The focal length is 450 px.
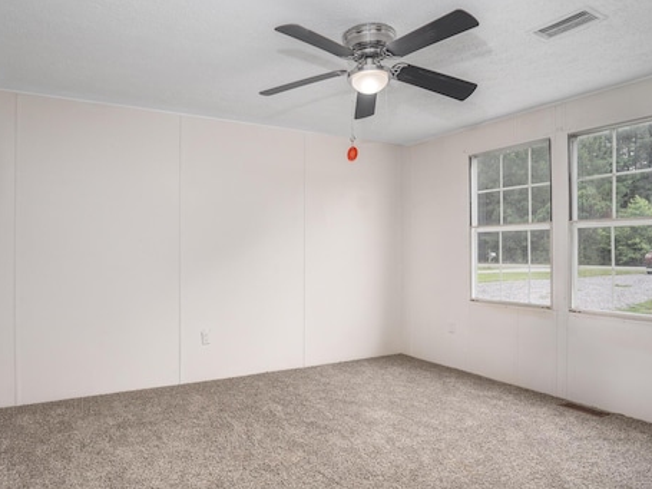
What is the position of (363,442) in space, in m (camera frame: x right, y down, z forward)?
(0.23, 1.28, 2.92)

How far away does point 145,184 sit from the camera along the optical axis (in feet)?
12.7

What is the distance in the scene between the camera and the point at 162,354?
389 centimetres

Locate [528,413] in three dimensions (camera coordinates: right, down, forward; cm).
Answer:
(152, 129, 357)

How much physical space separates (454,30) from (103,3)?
1743mm

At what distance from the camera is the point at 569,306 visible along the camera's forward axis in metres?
3.98

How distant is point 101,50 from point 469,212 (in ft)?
11.9

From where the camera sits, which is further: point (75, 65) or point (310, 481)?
point (75, 65)

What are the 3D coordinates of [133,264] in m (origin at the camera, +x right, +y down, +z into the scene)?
(-1.68, 0.18, 3.78)

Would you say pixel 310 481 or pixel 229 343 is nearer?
pixel 310 481

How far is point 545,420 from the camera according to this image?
343 centimetres

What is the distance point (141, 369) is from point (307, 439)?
174cm

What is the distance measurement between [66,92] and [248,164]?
170 cm

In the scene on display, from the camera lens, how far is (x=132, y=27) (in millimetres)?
2512

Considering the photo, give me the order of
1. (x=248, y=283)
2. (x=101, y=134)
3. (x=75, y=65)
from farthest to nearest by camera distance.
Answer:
(x=248, y=283) → (x=101, y=134) → (x=75, y=65)

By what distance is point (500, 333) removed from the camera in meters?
4.47

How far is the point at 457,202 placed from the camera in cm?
490

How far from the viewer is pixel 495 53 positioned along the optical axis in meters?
3.06

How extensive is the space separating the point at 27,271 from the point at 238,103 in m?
2.21

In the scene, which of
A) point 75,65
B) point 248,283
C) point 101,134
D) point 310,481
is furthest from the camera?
point 248,283

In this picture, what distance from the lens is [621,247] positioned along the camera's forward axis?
12.3 feet

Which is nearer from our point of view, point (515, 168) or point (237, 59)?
point (237, 59)

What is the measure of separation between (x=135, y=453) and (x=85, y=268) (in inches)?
65.9
